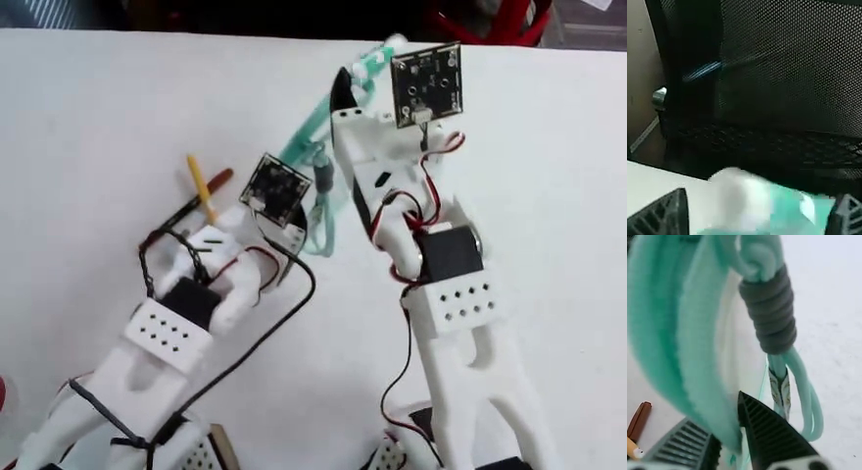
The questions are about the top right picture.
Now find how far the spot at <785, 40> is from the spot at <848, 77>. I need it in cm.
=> about 10.5 cm
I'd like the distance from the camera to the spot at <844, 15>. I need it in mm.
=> about 564 mm
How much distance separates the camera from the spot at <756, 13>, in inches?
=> about 24.2 in
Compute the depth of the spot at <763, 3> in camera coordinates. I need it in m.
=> about 0.599 m
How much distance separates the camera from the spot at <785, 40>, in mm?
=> about 622 mm
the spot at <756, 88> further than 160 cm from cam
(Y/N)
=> N
